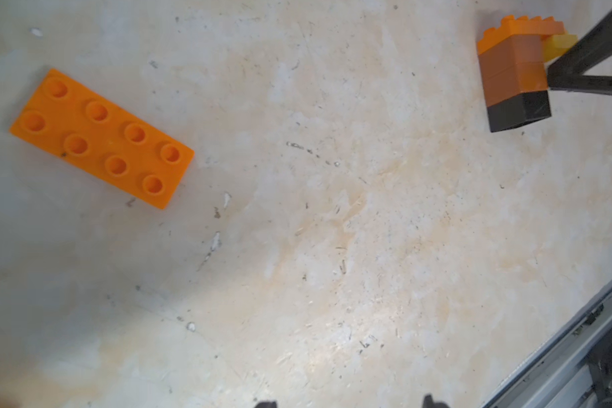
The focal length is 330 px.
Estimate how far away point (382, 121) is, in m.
0.22
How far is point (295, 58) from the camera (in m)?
0.20
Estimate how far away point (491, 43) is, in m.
0.25
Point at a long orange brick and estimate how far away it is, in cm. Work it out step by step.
Position in the image: (100, 139)
Endpoints: (85, 171), (122, 108)
Size in the image = √((122 − 85)² + (171 − 108)²) = 73 px
Real size ≈ 3.1 cm
Distance = focal length × real size / size in the image = 330 × 3.1 / 73 = 14.0 cm
